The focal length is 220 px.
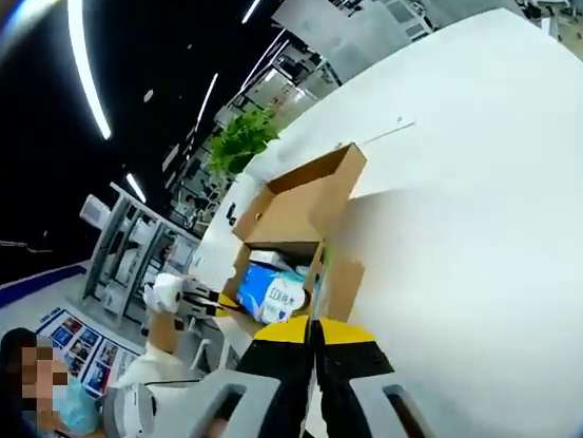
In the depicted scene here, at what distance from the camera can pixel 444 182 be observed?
255mm

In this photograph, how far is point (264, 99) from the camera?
511.3 cm

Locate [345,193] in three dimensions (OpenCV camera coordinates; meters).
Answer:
(0.071, -0.034, 0.287)

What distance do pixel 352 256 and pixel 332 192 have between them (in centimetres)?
12.1

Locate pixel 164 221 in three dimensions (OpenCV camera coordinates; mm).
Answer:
(-1406, 26, 2178)

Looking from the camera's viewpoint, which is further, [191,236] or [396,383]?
[191,236]

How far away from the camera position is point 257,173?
0.970 m

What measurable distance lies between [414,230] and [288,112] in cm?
552.7

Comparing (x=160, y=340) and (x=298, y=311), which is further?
(x=160, y=340)

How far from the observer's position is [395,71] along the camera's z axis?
0.565 m

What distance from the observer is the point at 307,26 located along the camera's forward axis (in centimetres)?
363.9

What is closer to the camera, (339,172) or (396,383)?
(396,383)

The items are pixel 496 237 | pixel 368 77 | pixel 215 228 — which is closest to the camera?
pixel 496 237

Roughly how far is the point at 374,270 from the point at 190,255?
2.578 meters

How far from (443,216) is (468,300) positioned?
11.5 centimetres

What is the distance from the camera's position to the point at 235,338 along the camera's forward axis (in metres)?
0.504

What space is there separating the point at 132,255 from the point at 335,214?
4156 mm

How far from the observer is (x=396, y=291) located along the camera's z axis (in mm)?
239

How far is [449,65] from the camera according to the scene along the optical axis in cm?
34.1

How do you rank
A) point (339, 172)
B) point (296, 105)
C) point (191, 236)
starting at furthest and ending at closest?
point (296, 105), point (191, 236), point (339, 172)

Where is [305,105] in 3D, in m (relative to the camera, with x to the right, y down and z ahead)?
(0.300, -2.757, 4.873)

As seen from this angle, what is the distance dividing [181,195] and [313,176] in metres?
5.749

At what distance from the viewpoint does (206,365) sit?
1274 millimetres
